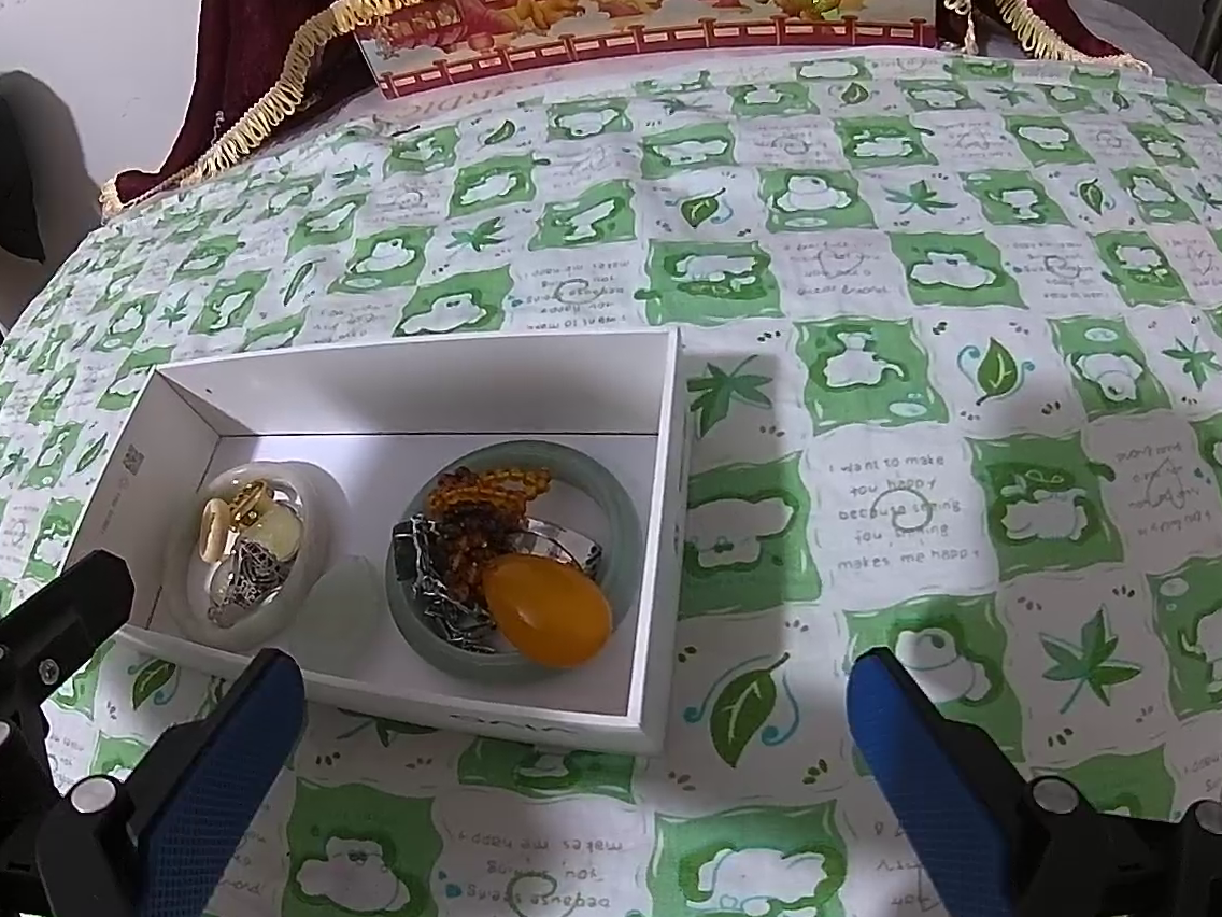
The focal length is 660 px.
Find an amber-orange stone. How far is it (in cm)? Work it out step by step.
Position in the image: (545, 608)
Endpoints: (495, 556), (595, 656)
Apparent size = √((595 - 495)² + (656 - 556)²) = 141 px
Physical size ≈ 3.4 cm
Depth = focal length × physical size / apparent size = 660 × 3.4 / 141 = 15.9 cm
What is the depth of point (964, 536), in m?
0.154
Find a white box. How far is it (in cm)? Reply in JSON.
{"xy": [407, 397], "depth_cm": 19.6}
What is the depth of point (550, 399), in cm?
18.7
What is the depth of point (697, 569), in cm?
17.0
